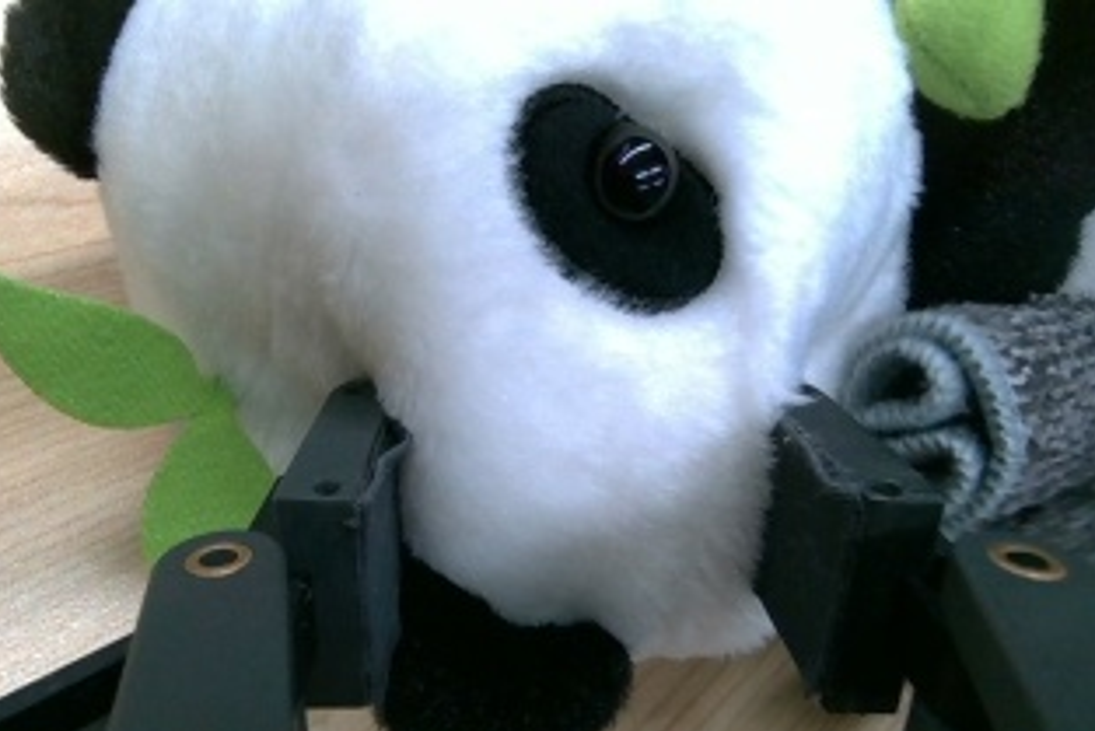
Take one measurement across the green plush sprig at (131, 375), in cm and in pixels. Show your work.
Real size ≈ 2.3 cm
Opposite edges: (74, 418), (180, 339)
Size in the image = sqrt((180 - 74)^2 + (418 - 339)^2) = 132 px
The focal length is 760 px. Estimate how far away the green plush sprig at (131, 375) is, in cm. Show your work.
Depth = focal length * real size / size in the image = 760 * 2.3 / 132 = 13.2 cm
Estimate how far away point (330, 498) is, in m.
0.071
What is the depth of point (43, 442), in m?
0.136
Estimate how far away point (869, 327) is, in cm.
12.1
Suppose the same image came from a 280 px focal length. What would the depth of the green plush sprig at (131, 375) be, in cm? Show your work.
Depth = focal length * real size / size in the image = 280 * 2.3 / 132 = 4.9 cm
